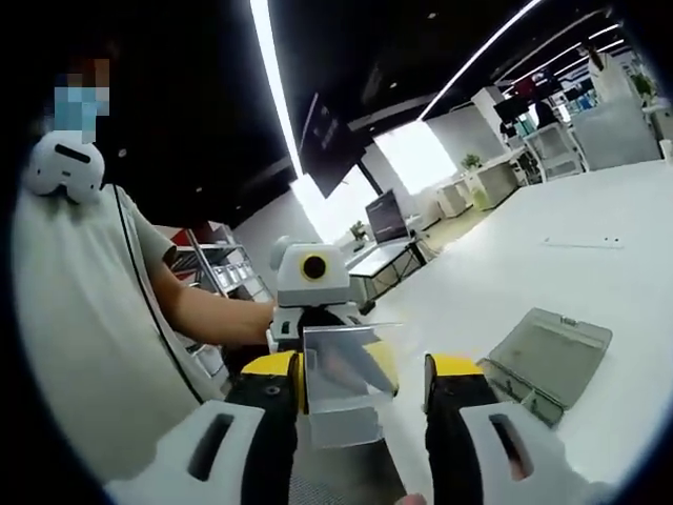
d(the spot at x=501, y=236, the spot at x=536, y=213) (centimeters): 18.8
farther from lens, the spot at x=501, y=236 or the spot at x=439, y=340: spot at x=501, y=236
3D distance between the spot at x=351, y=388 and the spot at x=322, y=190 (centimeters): 126.5
